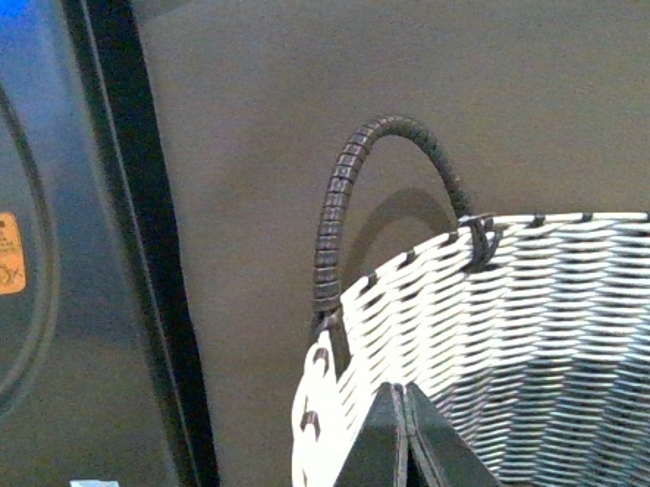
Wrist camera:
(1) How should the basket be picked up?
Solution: Grip it by the handle.
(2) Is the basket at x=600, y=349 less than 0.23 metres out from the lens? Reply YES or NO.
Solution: NO
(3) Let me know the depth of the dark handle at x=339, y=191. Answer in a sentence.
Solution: It's roughly 0.265 metres from the lens.
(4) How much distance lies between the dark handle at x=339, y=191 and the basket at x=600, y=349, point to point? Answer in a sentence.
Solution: I get 0.273 metres.
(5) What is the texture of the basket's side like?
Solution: It has a woven texture made of white strands running in wavy rows.
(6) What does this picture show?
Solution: A white woven basket with a dark wrapped handle stands in front of a plain grey surface, with the tip of a gripper at the bottom edge.
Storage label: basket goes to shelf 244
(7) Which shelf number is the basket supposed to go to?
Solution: Shelf 244
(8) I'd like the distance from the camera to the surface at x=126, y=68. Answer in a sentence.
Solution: The surface at x=126, y=68 sits about 0.368 metres away.
